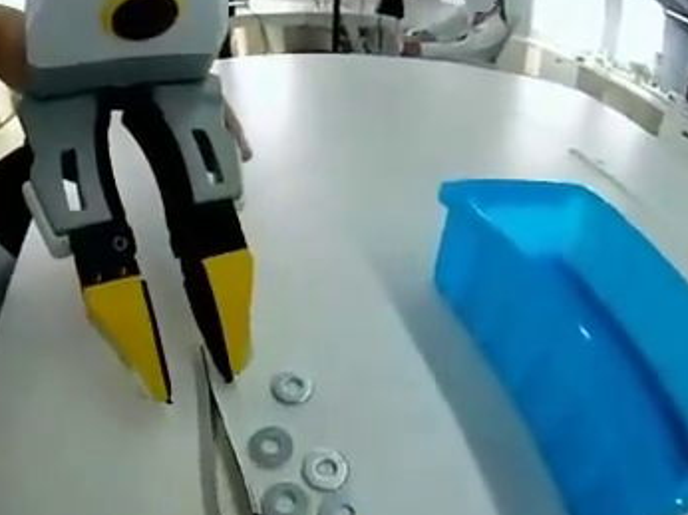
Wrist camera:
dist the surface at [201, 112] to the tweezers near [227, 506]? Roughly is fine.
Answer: About 15 centimetres.
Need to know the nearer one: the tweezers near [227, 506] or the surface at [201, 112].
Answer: The tweezers near [227, 506].
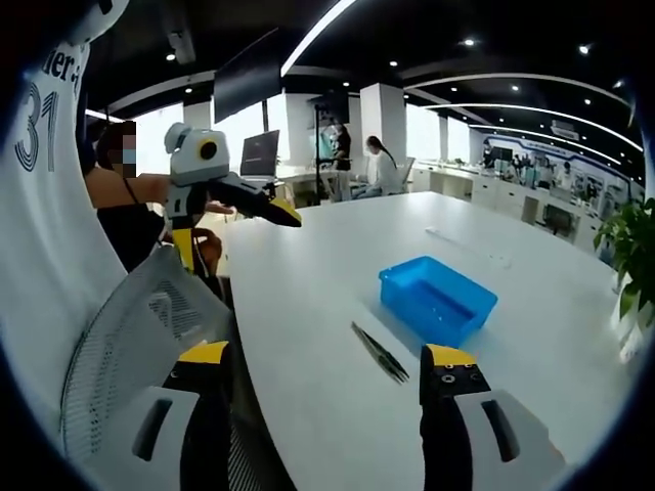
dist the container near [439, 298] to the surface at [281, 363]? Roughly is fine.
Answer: About 28 centimetres.
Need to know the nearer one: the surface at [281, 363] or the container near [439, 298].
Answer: The surface at [281, 363].
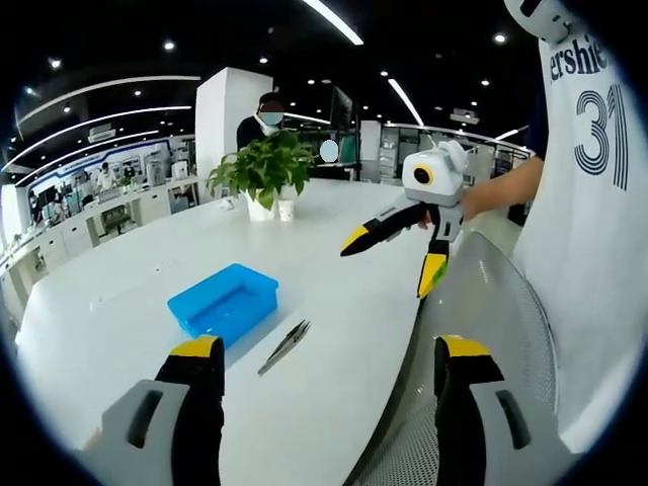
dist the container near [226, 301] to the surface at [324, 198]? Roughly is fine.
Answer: About 89 centimetres.
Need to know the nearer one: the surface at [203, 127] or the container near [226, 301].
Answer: The container near [226, 301].
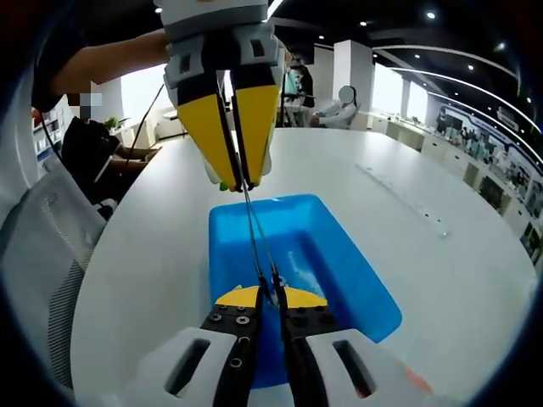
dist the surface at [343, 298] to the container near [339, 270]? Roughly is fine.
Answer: About 3 centimetres.
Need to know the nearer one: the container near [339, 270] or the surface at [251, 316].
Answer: The surface at [251, 316].
